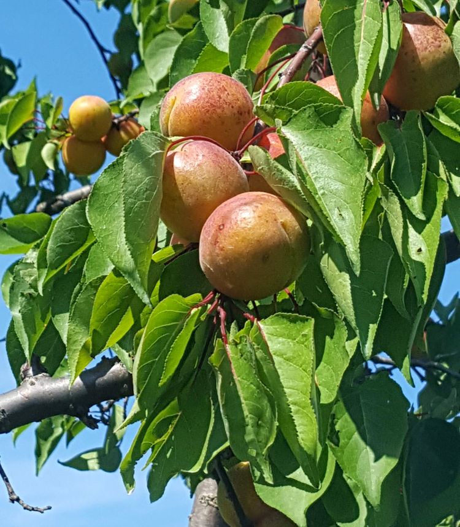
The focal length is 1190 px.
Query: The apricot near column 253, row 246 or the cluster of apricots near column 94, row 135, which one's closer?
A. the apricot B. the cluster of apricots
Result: A
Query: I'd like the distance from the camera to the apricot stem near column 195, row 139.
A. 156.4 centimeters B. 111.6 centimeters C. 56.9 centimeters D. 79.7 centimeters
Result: C
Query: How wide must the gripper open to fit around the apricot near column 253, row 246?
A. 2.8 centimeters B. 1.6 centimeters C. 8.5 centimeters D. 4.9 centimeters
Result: D
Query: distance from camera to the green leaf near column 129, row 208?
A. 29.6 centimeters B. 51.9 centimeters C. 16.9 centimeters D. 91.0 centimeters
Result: B
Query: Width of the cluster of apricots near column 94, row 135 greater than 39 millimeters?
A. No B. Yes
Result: B
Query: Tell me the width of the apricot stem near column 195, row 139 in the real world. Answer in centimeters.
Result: 0.2 centimeters
